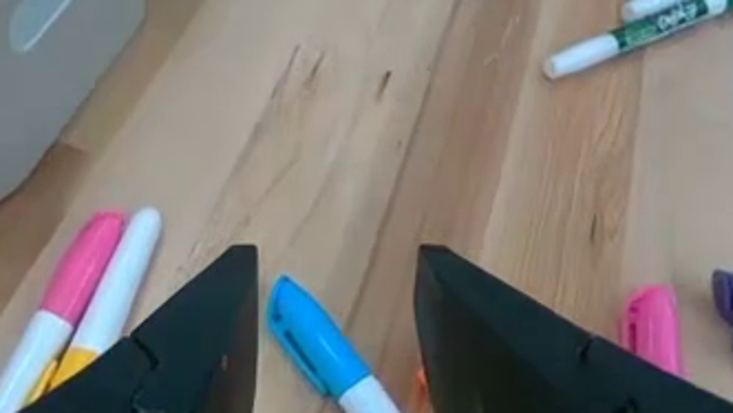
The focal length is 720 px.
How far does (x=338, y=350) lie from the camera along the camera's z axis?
206mm

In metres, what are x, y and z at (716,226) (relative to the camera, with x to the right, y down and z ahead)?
(0.118, 0.006, 0.261)

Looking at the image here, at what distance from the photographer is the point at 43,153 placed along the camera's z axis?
0.237 meters

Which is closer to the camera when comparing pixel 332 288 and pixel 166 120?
pixel 332 288

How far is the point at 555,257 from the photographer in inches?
9.69

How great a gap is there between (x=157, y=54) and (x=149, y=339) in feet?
0.718

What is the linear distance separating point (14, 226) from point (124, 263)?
4.4 centimetres

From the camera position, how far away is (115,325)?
0.207m

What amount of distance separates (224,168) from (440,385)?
0.165 metres

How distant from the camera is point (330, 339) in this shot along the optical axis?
0.682 feet

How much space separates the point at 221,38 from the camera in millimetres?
278

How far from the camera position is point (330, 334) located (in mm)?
209

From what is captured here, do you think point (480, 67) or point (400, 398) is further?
point (480, 67)

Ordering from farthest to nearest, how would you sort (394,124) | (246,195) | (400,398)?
(394,124)
(246,195)
(400,398)

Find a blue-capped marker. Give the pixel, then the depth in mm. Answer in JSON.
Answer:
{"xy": [354, 403], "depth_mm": 202}

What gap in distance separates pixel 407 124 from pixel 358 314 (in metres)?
0.078

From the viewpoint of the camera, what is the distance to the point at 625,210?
0.854ft

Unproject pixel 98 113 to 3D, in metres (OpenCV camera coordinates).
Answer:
(-0.099, -0.034, 0.251)
